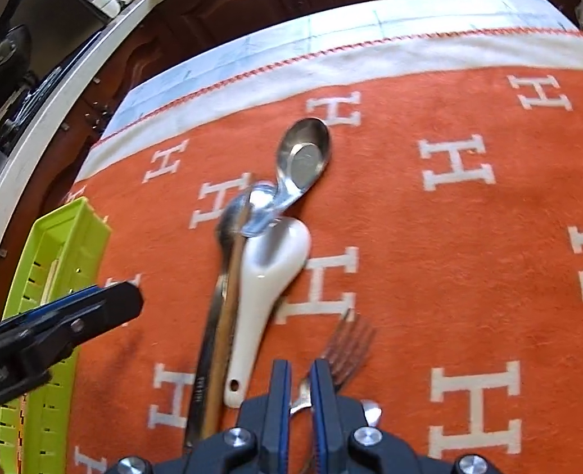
Operator: What is the depth value of pixel (86, 369) (centimetres)?
Robot: Maybe 23.5 cm.
Operator: Relative to the camera, is pixel (577, 205) nearer than pixel (523, 165)? (yes/no)
Robot: Yes.
Operator: What's the range from the camera to pixel (494, 190) (centimetres)?
Robot: The depth is 17.9 cm.
Operator: How far from the camera would you say pixel (456, 142) is (centimetres)?
Robot: Roughly 20.6 cm.
Operator: Let me know the depth of pixel (375, 324). Use centimetres.
Robot: I'd say 16.9 cm.
Operator: Determine the distance from pixel (456, 142) to pixel (523, 165). Use centimetres.
Robot: Estimated: 4.8 cm.
